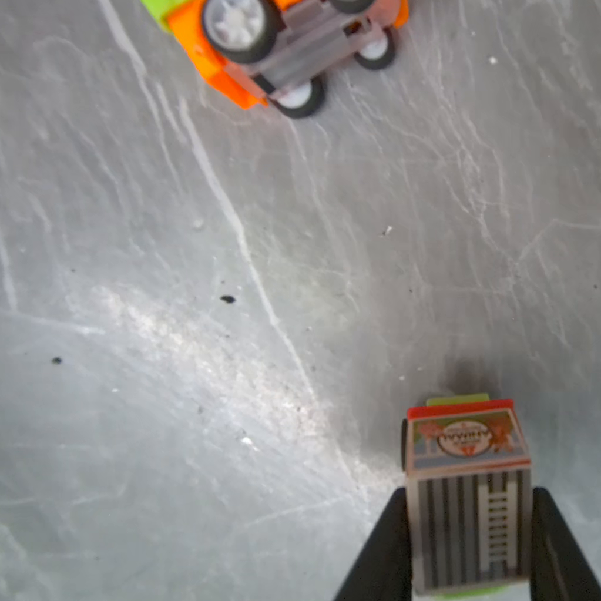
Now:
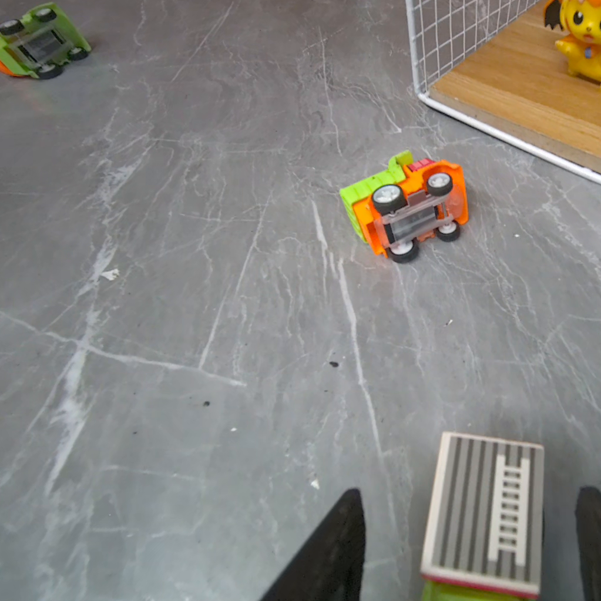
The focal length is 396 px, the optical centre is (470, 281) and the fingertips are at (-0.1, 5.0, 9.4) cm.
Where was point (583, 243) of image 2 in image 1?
[595, 85]
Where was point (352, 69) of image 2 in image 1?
out of view
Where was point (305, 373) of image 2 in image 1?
[188, 312]
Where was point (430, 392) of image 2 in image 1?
[369, 333]
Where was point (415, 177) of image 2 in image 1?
out of view
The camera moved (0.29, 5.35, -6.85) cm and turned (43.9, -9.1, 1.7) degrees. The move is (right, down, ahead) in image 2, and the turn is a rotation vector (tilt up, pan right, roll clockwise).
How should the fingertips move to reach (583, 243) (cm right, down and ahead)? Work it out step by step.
Match in image 1: (595, 85)
Lens distortion: small
Corrected for the turn = (595, 85) rotated by (-43.9, 9.1, -1.7) degrees = (659, 400)
Disparity in y = 400 − 243 = 157 px
Pixels from centre = 400 − 281 = 119 px
Depth = (focal length × move down − pixels from centre × move ahead) / disparity = (396 × 5.35 − 119 × (-6.85)) / 157 = (2118.6 − (-815.15)) / 157 = 2933.75 / 157 = 18.7 cm
Right of the camera = (x − centre x) × depth / focal length = (583 − 470) × 18.7 / 396 = 5.3 cm
Down from the camera = (y − centre y) × depth / focal length = (243 − 281) × 18.7 / 396 = -1.8 cm
From the fingertips = (right, down, depth) − fingertips = (5.3, -1.8, 18.7) − (-0.1, 5.0, 9.4) = (5.4, -6.8, 9.3) cm
Would closing now pinch that exact spot? no
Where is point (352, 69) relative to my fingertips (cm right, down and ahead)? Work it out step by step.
Match in image 1: out of view, so can't triangulate
Estimated depth ≈ 27.0 cm
Right of the camera ≈ -8.0 cm
Down from the camera ≈ -13.5 cm
From the fingertips = (right, down, depth) − fingertips = (-8.0, -13.5, 27.0) − (-0.1, 5.0, 9.4) = (-7.9, -18.5, 17.6) cm
Would closing now pinch that exact spot? no
